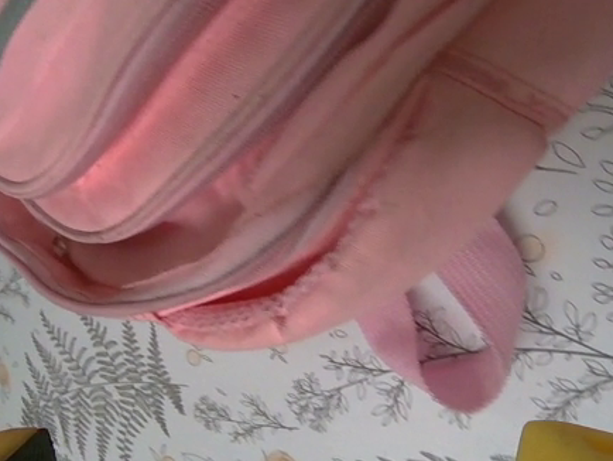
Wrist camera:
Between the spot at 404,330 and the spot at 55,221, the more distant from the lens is the spot at 55,221.
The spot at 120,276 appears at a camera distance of 201 mm.
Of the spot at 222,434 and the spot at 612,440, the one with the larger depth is the spot at 222,434.
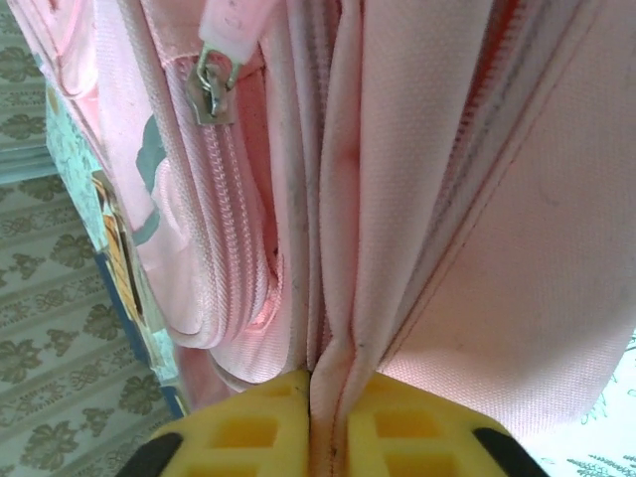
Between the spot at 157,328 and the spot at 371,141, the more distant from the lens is the spot at 157,328.
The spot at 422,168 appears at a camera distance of 67 mm.
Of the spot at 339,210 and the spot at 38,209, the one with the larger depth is the spot at 38,209.
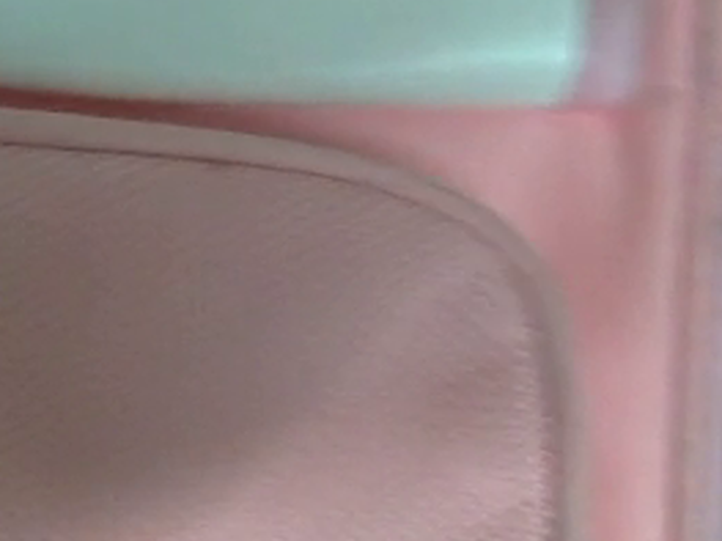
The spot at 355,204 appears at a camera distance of 149 mm.
